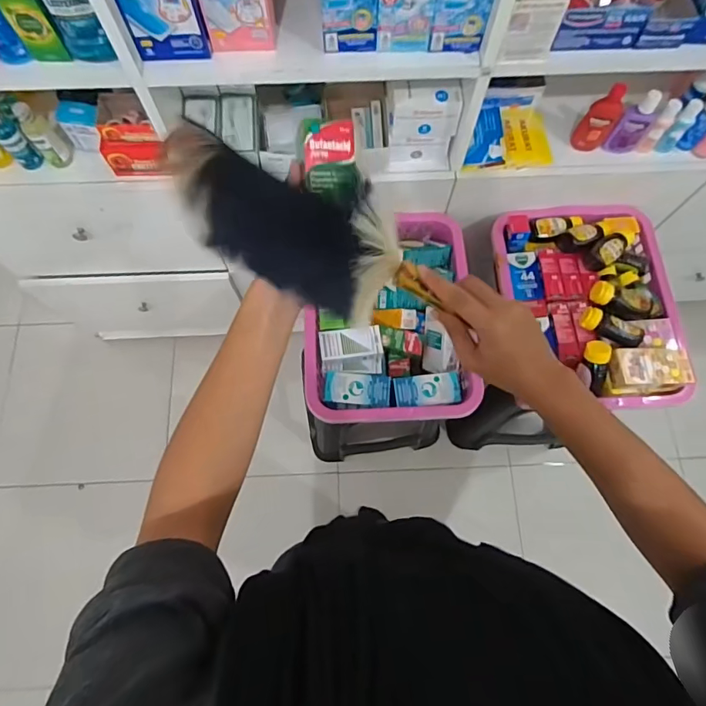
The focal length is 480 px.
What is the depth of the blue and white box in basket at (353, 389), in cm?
85.8
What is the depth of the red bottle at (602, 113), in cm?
82.5
